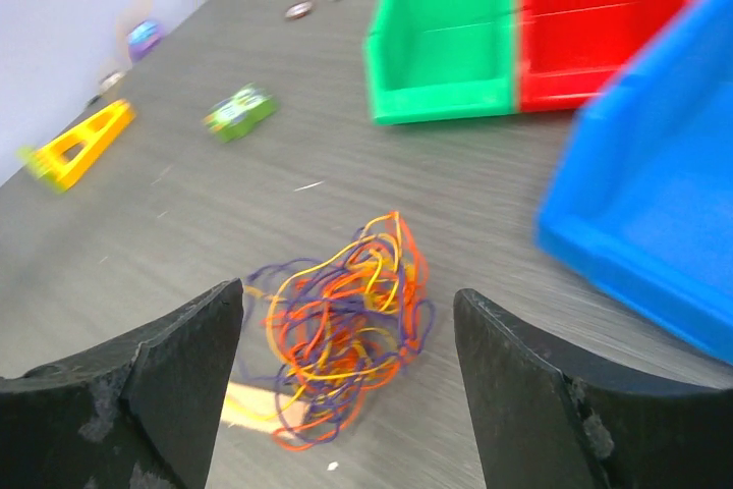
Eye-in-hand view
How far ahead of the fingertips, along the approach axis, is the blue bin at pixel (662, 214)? 12.6 cm
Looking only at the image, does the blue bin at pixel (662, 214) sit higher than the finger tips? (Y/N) Y
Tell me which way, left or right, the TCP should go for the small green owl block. Left
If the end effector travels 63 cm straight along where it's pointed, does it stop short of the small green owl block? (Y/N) N
